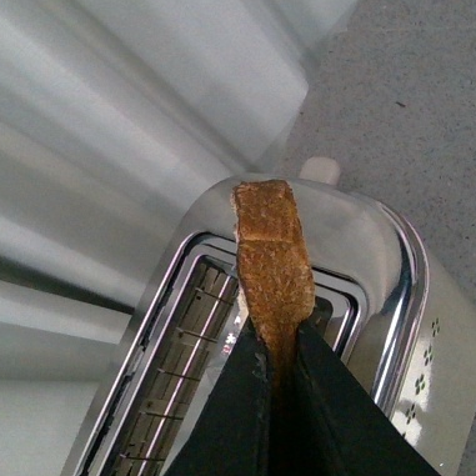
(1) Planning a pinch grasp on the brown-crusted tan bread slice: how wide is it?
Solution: 1.4 cm
